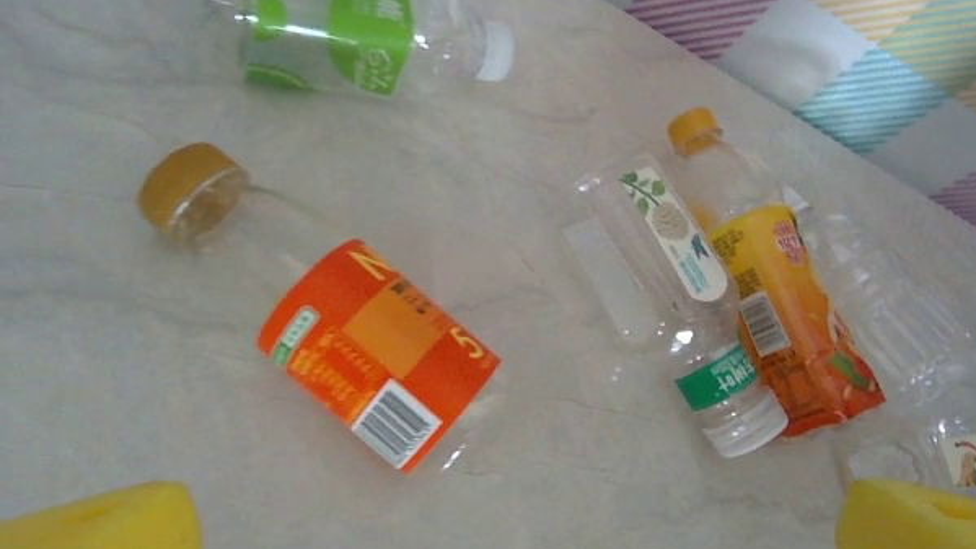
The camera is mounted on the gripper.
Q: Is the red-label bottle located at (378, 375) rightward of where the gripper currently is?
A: no
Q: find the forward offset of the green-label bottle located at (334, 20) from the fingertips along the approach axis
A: 24.2cm
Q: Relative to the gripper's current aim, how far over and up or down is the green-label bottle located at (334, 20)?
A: left: 8.1cm / up: 4.9cm
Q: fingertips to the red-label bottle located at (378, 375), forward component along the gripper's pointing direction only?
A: 12.0cm
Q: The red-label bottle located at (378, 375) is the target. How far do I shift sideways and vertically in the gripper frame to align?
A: left: 4.8cm / down: 5.9cm
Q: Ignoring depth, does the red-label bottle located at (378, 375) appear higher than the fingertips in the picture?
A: yes
